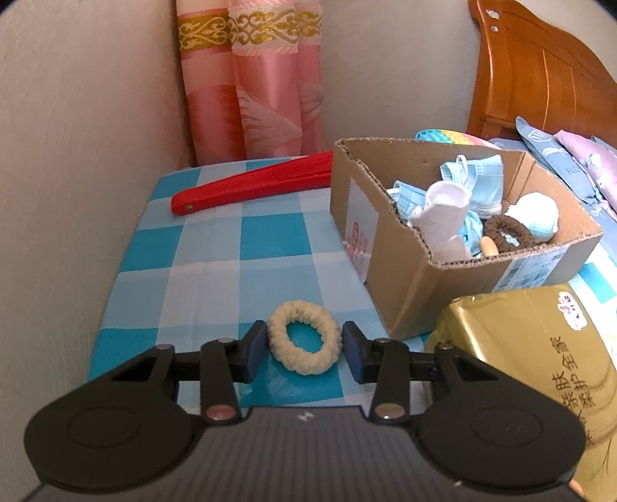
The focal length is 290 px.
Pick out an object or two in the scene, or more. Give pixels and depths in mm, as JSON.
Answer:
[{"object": "cream hair scrunchie", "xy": [304, 338], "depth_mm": 166}, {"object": "bench", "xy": [270, 239], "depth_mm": 233}, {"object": "cardboard box", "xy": [405, 278], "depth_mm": 137}]

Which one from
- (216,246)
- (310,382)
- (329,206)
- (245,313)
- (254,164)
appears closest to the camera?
(310,382)

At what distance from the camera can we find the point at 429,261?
0.374 ft

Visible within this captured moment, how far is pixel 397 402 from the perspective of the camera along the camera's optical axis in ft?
0.20

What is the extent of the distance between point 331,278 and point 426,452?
0.528 ft

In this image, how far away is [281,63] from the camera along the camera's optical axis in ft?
1.03

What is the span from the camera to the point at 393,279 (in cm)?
14.9

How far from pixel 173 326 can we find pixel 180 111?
1.238ft

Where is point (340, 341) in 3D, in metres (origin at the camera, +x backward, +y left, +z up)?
(-0.154, -0.020, -0.046)

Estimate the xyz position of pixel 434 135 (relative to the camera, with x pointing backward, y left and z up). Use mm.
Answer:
(-405, -213, 203)

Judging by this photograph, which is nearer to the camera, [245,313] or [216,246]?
[245,313]

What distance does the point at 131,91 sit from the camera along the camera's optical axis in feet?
0.73

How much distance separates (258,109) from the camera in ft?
1.18

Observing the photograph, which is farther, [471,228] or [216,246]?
[216,246]

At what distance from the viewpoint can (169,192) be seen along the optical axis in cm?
29.3

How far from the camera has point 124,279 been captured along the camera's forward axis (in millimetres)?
200

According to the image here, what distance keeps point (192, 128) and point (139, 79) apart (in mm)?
192

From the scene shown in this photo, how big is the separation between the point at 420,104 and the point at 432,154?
930 millimetres
